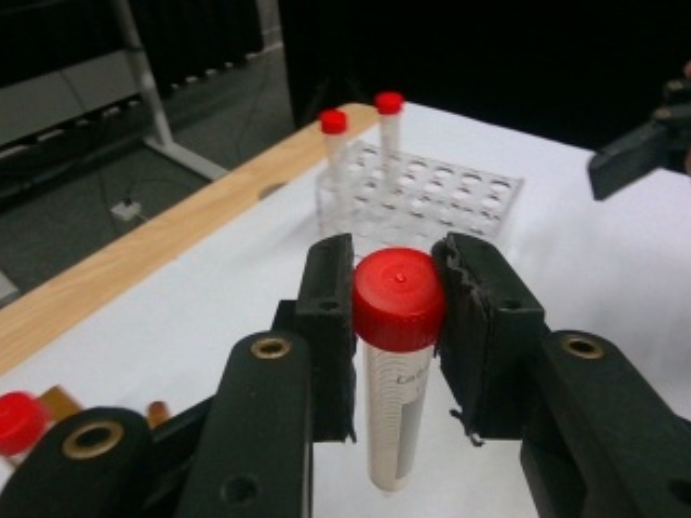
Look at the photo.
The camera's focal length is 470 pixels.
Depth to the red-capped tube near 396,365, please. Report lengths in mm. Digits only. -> 94
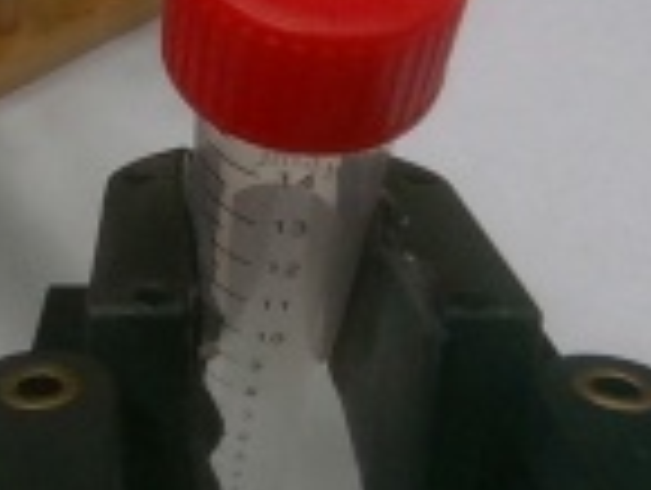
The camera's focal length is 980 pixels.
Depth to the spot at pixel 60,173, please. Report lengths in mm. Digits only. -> 260
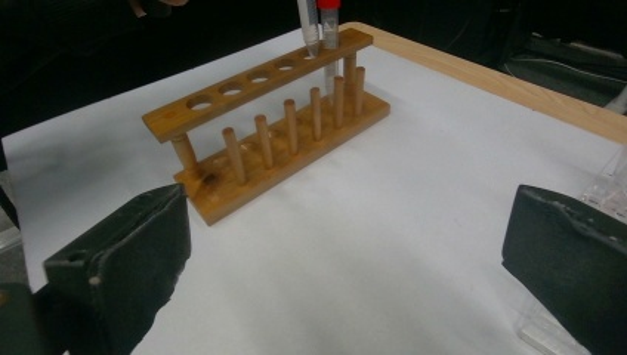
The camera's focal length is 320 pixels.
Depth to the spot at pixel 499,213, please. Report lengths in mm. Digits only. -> 274
